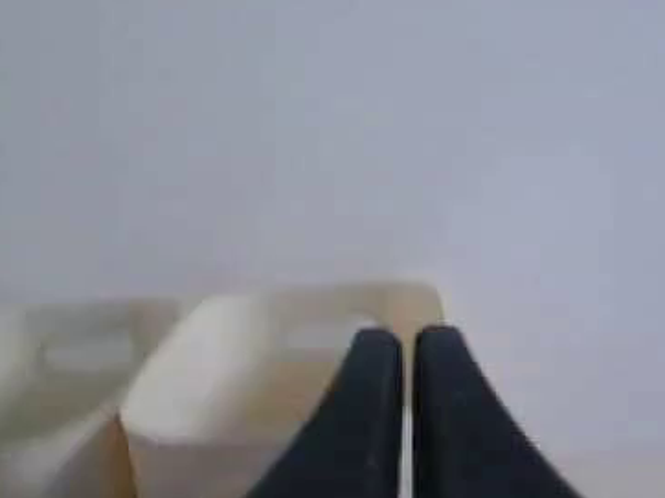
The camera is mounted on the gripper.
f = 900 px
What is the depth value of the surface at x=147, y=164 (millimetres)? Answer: Approx. 684mm.
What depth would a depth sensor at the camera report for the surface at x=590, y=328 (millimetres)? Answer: Approx. 678mm.
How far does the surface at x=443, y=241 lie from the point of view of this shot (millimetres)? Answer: Approx. 674mm.
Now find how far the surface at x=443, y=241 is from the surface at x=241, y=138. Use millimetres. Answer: Approx. 168mm.
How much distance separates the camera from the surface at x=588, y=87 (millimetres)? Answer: Approx. 625mm.
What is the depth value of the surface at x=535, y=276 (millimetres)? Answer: Approx. 672mm.
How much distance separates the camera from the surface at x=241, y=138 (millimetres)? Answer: Approx. 669mm.
